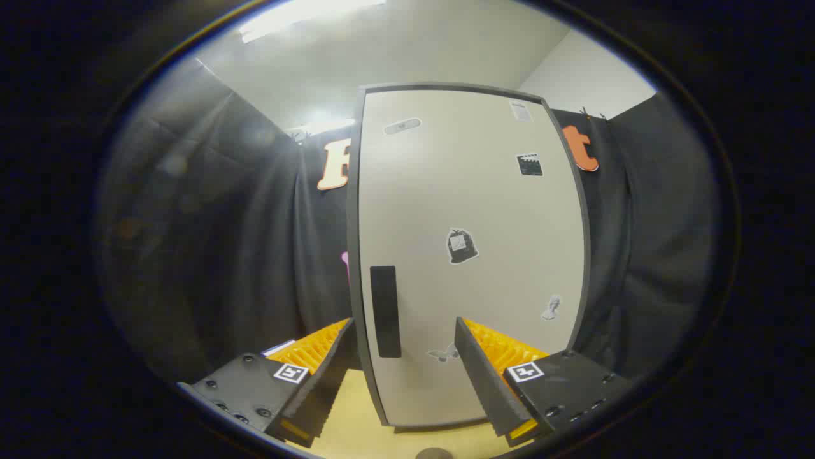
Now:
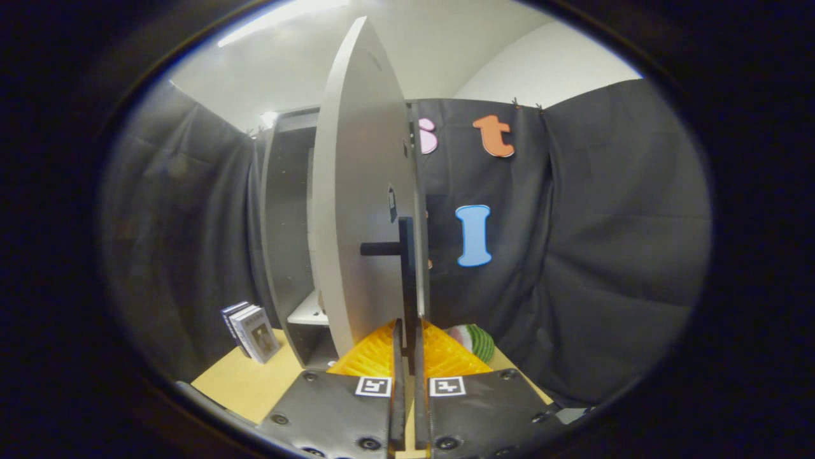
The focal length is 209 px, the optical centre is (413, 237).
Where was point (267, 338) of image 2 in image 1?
hidden
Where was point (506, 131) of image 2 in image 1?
[587, 143]
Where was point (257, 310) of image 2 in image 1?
hidden
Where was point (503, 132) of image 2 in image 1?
[585, 145]
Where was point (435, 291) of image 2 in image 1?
hidden
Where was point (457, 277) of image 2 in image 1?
hidden
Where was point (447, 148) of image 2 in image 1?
hidden
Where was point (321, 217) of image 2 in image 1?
moved
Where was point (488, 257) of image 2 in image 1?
hidden
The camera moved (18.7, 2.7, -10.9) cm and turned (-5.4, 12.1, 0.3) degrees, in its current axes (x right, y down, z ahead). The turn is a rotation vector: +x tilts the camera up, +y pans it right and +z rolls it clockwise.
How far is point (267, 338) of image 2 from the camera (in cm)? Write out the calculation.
In image 1: hidden, so can't triangulate
Depth ~ 56.9 cm
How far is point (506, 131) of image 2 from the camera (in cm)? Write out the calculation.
In image 1: (587, 143)
Lens distortion: too large to triangulate
Depth ~ 76.1 cm
